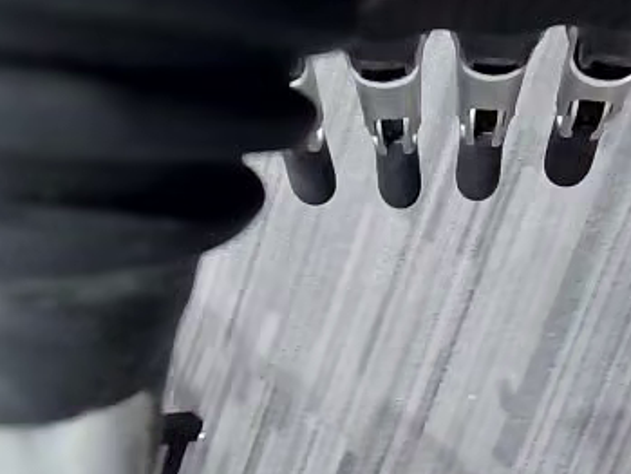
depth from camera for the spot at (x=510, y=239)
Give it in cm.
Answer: 68.5 cm
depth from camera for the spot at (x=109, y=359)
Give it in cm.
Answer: 7.1 cm
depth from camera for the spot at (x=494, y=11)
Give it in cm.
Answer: 7.8 cm
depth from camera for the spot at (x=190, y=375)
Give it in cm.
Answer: 105.6 cm
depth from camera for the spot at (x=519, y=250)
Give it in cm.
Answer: 67.5 cm
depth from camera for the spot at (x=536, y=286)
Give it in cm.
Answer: 65.2 cm
